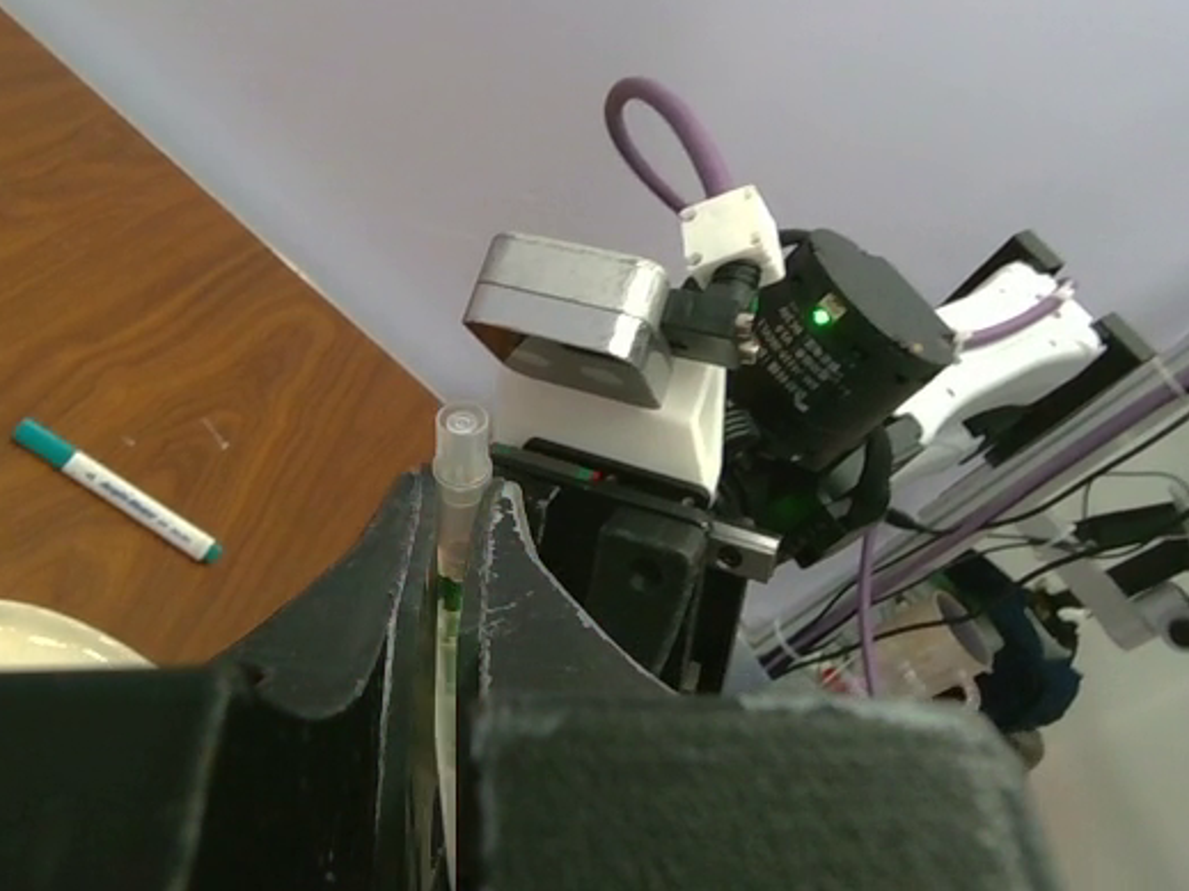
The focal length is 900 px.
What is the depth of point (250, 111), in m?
0.79
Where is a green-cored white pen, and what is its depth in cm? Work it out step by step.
Pixel: (30, 436)
Edge pixels: (17, 426), (216, 557)
Apparent size = sqrt((216 - 17)**2 + (557 - 426)**2) = 238 px
Actual size ~ 12.2 cm
Depth = focal length * actual size / apparent size = 900 * 12.2 / 238 = 46.1 cm
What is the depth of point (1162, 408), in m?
0.67
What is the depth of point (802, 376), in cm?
26.0
